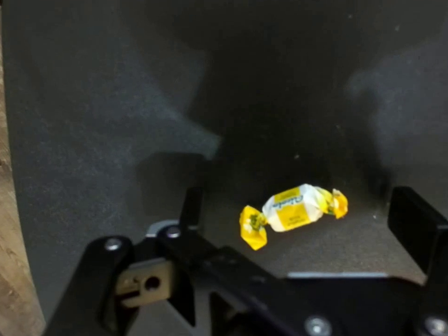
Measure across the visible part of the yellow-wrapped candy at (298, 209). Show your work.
Real size ≈ 5.1 cm
Endpoints: (240, 232), (341, 193)
Size in the image = √((341 - 240)² + (232 - 193)²) = 108 px
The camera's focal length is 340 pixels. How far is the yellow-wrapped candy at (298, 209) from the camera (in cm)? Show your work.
Distance = focal length × real size / size in the image = 340 × 5.1 / 108 = 16.1 cm
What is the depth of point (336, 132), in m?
0.16
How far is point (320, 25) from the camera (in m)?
0.14
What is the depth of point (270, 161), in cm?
16.3
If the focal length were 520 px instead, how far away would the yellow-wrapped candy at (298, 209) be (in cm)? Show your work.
Distance = focal length × real size / size in the image = 520 × 5.1 / 108 = 24.6 cm
